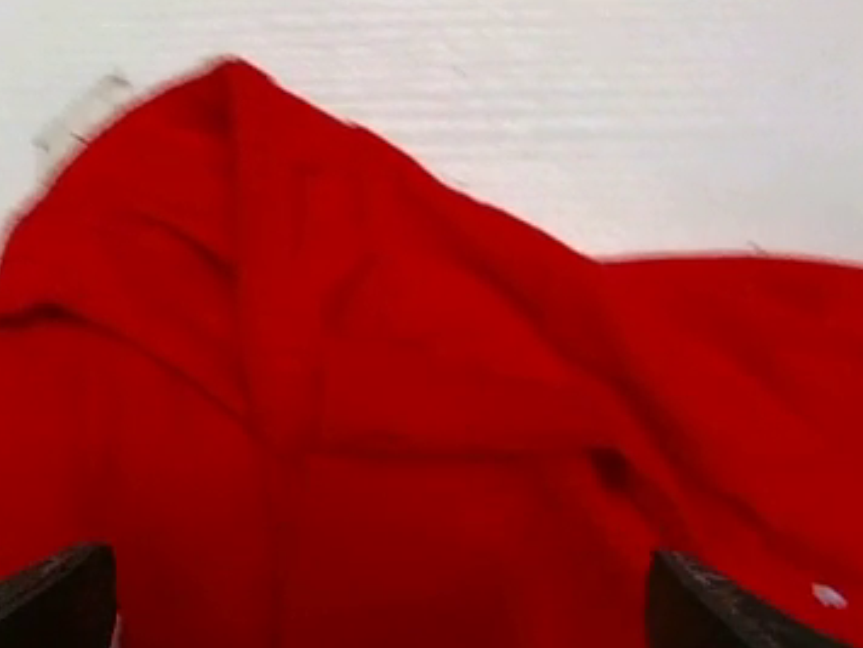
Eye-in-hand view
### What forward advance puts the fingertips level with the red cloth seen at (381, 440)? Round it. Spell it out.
six centimetres

